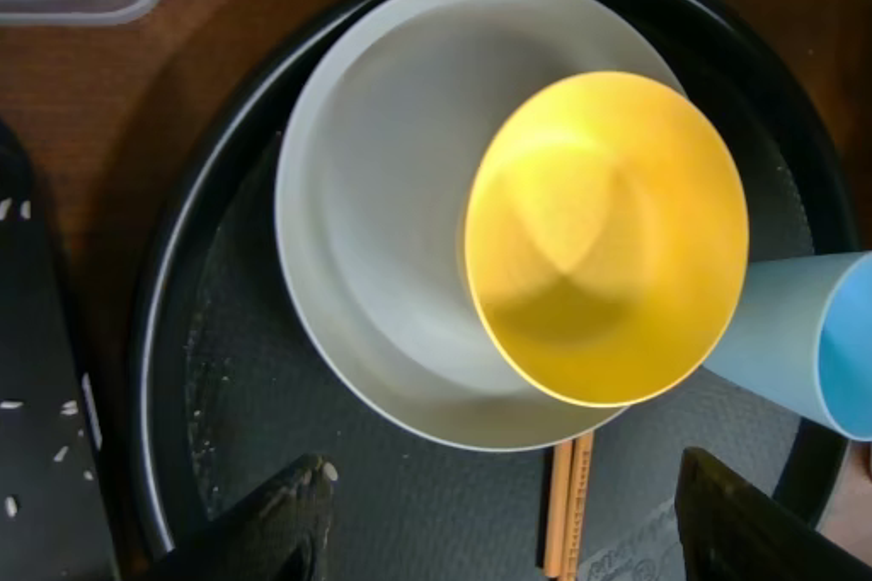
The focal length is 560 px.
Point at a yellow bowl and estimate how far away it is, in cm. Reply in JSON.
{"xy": [607, 232], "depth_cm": 24.9}
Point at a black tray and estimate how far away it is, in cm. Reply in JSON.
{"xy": [244, 402], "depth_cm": 20.5}
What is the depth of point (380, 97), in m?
0.210
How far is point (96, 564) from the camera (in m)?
0.189
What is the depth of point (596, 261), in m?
0.248
